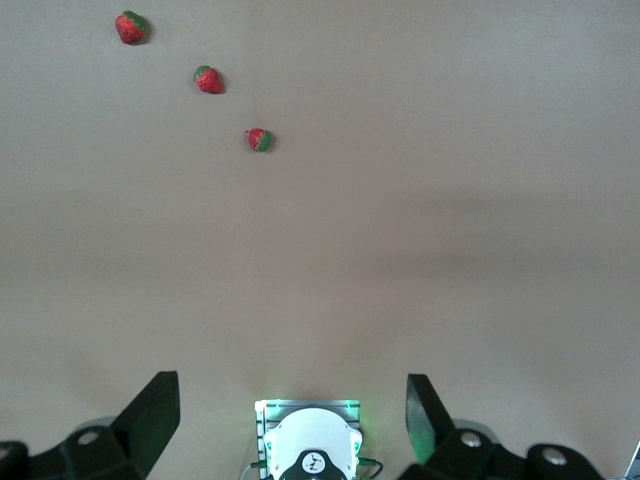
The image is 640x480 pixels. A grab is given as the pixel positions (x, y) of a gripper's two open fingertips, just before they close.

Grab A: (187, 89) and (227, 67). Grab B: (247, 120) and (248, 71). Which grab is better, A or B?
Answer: A

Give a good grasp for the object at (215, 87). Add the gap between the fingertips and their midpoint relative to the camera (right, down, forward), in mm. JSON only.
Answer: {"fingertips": [[193, 89], [224, 69]], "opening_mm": 50, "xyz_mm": [-153, -218, 520]}

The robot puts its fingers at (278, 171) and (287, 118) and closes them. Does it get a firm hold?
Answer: No

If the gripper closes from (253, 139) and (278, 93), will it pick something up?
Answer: No

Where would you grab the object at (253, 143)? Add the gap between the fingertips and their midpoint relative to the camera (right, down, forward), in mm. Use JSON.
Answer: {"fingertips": [[247, 122], [271, 156]], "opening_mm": 58, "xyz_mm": [-89, -145, 549]}

